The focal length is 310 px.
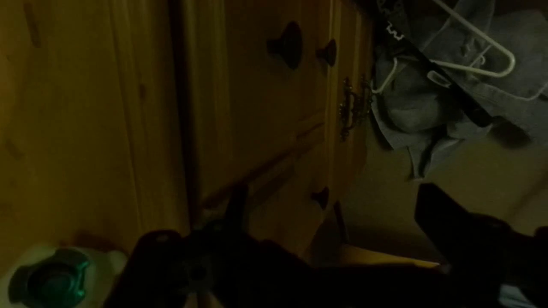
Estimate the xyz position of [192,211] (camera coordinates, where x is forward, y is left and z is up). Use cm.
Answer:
(17.6, 4.6, -3.1)

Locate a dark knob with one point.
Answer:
[288, 45]

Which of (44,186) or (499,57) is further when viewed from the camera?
(499,57)

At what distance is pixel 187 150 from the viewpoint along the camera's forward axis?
6.53 inches

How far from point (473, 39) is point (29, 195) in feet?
2.268

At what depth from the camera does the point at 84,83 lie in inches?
6.13

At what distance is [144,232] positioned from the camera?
6.62 inches

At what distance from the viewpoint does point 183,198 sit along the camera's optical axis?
0.552ft

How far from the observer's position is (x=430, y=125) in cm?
69.1

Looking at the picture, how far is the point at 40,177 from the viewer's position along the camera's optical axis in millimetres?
196

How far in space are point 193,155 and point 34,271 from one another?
87mm

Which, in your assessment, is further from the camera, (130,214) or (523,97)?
(523,97)

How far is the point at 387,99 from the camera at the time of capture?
72.9 cm

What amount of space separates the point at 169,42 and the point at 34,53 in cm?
8.3

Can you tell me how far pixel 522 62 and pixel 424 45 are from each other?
17.2cm

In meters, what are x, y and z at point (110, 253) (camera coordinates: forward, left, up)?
(0.171, 0.090, -0.053)

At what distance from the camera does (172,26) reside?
146 mm

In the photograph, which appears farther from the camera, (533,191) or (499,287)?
(533,191)
